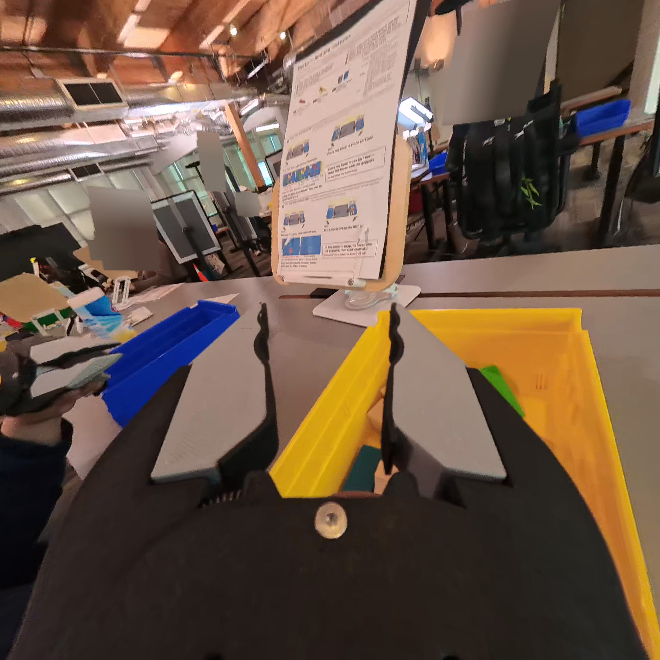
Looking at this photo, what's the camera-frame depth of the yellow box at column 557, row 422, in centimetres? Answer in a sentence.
Along the camera's viewing axis, the yellow box at column 557, row 422 is 27.4 centimetres out.
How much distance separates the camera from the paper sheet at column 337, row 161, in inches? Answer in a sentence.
Along the camera's viewing axis, the paper sheet at column 337, row 161 is 19.1 inches out.
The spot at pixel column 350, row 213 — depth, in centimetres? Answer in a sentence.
The spot at pixel column 350, row 213 has a depth from the camera of 47.2 centimetres.
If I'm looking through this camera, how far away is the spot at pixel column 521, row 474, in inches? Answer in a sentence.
The spot at pixel column 521, row 474 appears at a camera distance of 2.4 inches.
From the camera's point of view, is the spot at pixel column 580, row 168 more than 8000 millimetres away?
No.
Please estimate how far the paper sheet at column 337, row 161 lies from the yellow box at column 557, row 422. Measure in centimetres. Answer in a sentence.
The distance of the paper sheet at column 337, row 161 from the yellow box at column 557, row 422 is about 48.9 centimetres.
